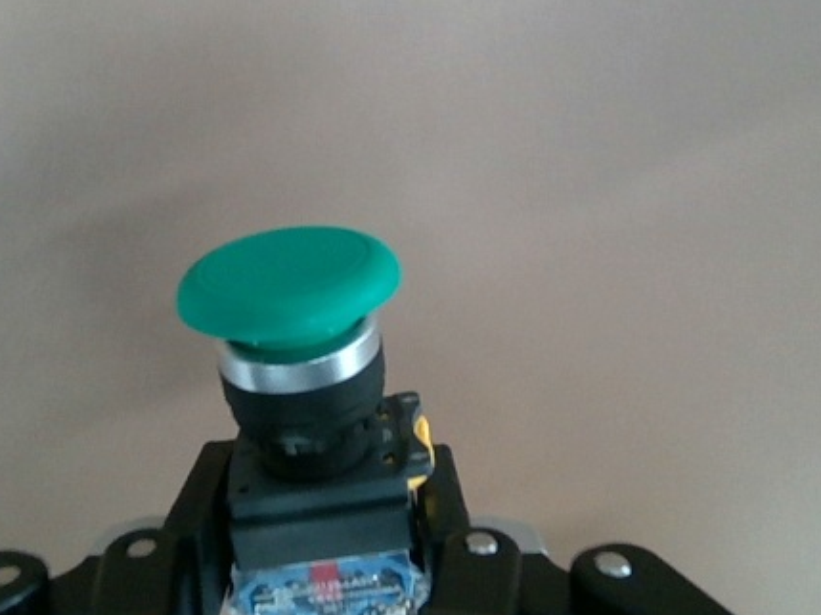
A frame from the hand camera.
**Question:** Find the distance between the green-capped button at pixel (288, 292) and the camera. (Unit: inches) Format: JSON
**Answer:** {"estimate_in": 5.0}

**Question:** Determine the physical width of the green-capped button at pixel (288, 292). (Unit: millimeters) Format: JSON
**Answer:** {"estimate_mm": 36}

